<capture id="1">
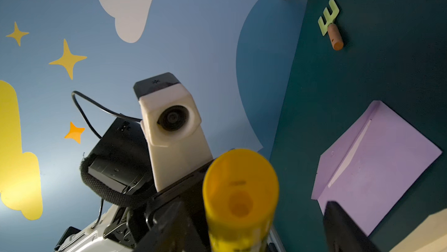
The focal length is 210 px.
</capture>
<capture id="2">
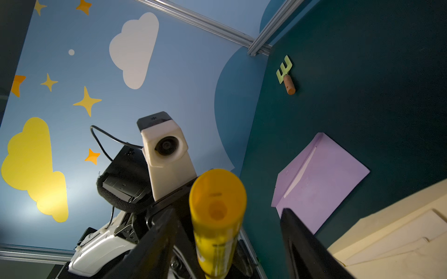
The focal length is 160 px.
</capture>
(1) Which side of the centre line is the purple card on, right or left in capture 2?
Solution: right
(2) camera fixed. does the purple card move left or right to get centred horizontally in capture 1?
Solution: left
